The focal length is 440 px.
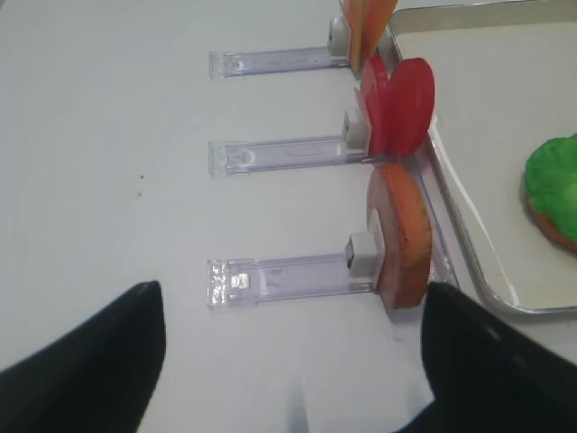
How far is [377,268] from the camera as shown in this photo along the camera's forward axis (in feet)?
1.003

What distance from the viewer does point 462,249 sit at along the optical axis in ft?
1.147

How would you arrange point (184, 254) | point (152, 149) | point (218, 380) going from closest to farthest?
point (218, 380) → point (184, 254) → point (152, 149)

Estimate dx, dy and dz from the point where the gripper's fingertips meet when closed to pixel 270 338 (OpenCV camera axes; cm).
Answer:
(-1.4, 7.3, 19.3)

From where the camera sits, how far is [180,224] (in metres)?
0.372

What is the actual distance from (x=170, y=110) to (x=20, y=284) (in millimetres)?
208

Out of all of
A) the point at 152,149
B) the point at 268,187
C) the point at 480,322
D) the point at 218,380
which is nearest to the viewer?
the point at 480,322

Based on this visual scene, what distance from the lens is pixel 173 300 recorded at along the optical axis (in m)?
0.332

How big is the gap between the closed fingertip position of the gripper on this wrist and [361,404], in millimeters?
203

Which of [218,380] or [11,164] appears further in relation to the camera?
[11,164]

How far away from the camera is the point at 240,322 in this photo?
12.65 inches

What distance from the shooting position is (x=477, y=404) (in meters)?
0.088

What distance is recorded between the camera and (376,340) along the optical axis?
31.1cm

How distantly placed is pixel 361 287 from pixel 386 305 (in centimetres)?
2.2

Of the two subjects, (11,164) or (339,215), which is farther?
(11,164)

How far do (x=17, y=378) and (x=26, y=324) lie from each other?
0.982ft

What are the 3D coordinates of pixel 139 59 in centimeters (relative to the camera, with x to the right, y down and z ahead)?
(-17.0, -15.5, 50.3)

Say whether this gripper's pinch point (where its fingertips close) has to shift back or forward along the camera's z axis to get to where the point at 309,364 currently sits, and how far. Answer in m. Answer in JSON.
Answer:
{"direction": "forward", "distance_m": 0.182}

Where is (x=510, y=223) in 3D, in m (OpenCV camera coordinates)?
(0.181, 0.022, 0.364)

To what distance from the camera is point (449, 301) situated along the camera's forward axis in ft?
0.334

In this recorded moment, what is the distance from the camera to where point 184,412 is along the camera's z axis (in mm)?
287

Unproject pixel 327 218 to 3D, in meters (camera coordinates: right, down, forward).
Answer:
(0.032, 0.019, 0.371)

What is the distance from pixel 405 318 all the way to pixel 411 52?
307mm

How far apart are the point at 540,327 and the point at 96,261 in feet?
1.099

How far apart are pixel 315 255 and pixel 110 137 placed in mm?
236

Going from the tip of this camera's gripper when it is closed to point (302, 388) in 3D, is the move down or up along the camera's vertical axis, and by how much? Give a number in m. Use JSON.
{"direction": "down", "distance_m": 0.099}
